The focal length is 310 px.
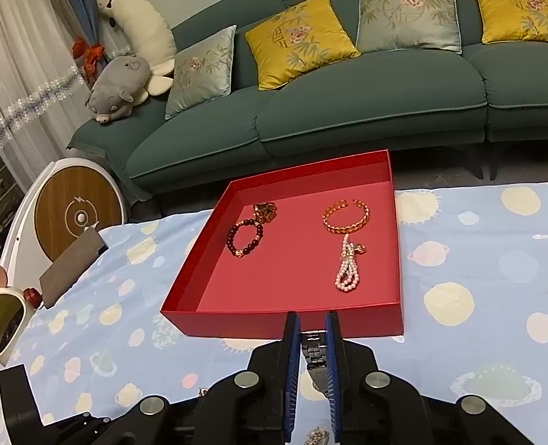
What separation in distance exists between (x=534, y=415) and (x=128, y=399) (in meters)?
0.395

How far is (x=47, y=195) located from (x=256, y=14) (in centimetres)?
126.0

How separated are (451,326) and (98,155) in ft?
4.953

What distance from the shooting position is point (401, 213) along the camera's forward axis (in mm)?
345

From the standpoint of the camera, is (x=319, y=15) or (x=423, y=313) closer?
(x=423, y=313)

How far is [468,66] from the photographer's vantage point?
2.279 ft

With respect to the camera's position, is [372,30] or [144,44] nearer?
[372,30]

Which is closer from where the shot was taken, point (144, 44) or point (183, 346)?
point (183, 346)

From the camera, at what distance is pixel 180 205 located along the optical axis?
62.21 inches

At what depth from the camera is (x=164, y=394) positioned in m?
0.279

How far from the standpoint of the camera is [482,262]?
0.248 meters

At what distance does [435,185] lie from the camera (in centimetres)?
92.9

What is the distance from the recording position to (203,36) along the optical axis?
1.478m

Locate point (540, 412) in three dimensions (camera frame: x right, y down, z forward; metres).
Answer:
(0.185, 0.135, 0.126)

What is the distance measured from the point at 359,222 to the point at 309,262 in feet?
0.244

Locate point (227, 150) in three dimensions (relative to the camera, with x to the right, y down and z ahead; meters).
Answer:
(-0.162, -0.247, 1.039)

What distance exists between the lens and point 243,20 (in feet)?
4.416

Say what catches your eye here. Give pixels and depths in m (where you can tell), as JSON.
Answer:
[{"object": "gold cuff", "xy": [346, 218], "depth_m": 0.379}, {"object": "pearl strand", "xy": [347, 272]}, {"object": "dark bead bracelet", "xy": [245, 236]}, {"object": "steel link bracelet", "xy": [316, 355]}, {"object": "red tray", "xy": [280, 314]}]
